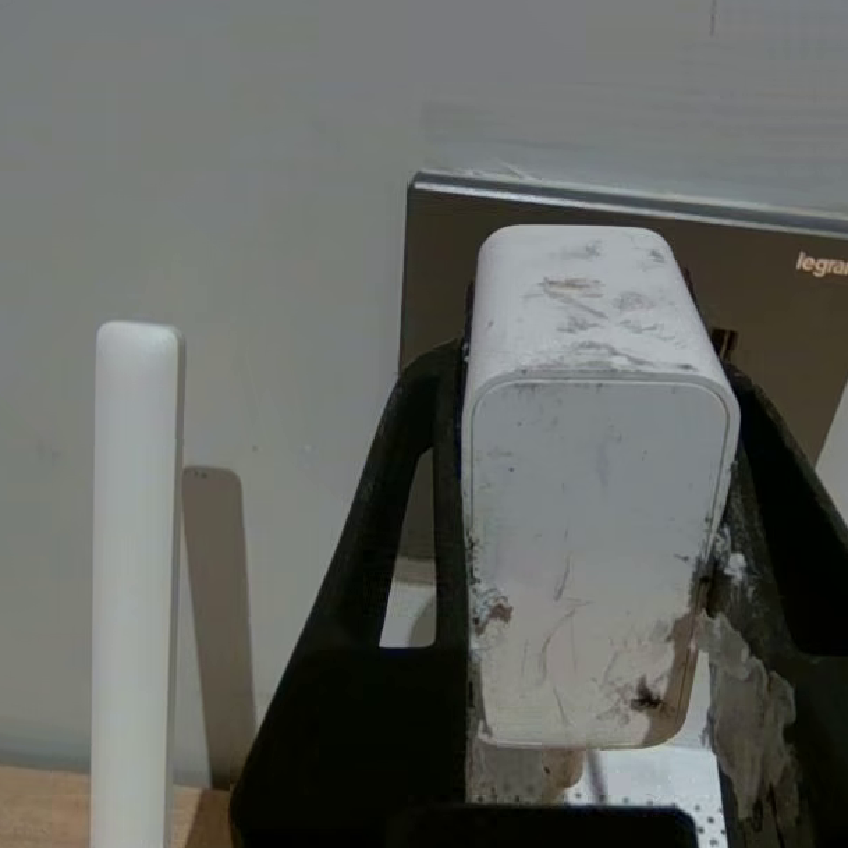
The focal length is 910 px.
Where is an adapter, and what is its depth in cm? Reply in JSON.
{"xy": [598, 488], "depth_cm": 10.1}
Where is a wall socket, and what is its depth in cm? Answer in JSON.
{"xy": [804, 309], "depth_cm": 18.3}
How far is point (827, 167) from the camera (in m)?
0.176
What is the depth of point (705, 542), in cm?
10.5
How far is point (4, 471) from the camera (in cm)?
22.1
